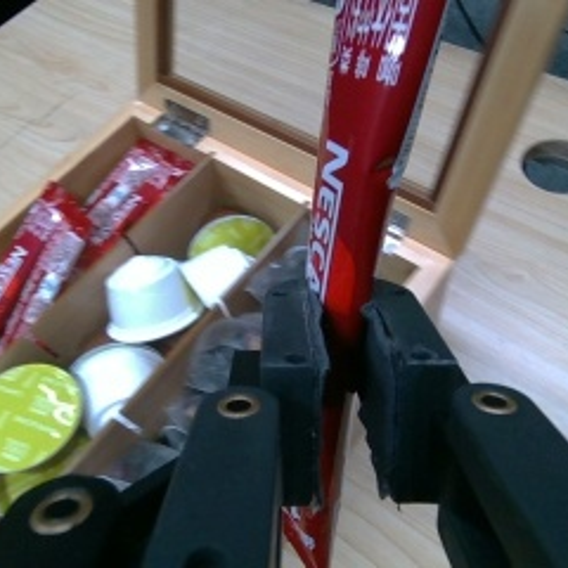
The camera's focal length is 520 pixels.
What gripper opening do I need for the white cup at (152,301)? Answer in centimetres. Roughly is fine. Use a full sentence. For the white cup at (152,301), the width is 4 cm.
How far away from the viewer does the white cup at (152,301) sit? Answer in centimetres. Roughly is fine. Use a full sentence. The camera sees the white cup at (152,301) at a depth of 26 cm.
